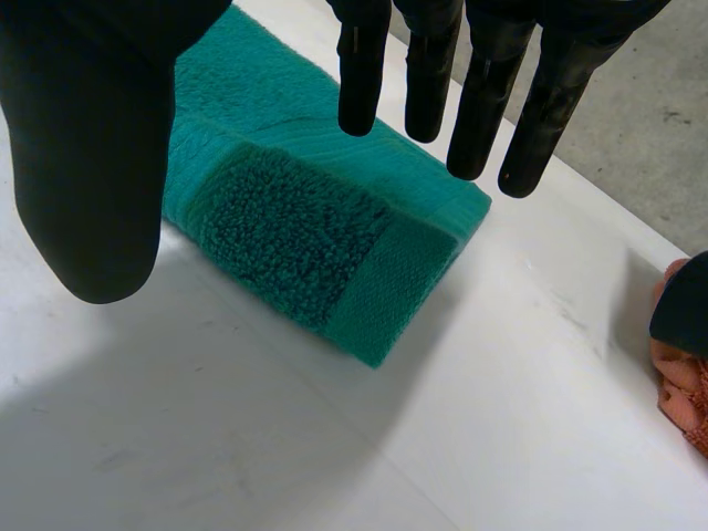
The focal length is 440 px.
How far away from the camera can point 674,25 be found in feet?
1.53

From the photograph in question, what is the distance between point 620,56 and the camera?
0.50 meters

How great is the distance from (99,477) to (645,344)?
11.29 inches

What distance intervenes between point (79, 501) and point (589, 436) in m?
0.18

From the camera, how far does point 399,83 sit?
0.42 metres

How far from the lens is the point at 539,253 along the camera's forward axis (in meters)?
0.28

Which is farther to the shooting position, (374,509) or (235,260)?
(235,260)

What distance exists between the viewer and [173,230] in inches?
5.86

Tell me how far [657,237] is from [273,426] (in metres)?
0.56

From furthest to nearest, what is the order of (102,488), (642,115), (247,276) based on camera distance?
(642,115)
(247,276)
(102,488)

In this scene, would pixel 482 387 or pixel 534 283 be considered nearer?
pixel 482 387

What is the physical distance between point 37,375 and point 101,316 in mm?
21

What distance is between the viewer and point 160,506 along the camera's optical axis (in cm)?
9.3

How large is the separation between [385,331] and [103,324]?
80mm

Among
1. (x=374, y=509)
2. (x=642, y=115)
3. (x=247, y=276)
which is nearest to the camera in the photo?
(x=374, y=509)

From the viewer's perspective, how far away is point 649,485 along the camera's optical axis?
17.2 centimetres

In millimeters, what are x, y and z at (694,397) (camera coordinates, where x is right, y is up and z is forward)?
(166, -65, 208)

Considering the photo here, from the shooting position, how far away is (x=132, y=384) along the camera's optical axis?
0.11 metres

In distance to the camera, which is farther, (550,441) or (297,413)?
(550,441)

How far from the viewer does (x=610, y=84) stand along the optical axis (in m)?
0.51

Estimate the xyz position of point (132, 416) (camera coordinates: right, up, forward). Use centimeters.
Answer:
(-5.2, -3.7, 10.2)

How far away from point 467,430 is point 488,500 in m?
0.02

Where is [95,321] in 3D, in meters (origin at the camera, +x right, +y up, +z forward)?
(-0.067, -0.016, 0.114)
